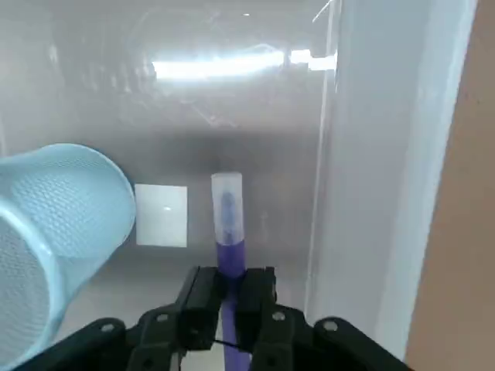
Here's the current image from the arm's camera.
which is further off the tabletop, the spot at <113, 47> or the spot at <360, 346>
The spot at <360, 346>.
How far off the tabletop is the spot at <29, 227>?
Approximately 10.0 cm.
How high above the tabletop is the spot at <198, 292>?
Approximately 9.6 cm.
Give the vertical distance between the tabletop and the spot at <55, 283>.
Approximately 10.0 cm.
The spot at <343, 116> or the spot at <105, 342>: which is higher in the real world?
The spot at <105, 342>.
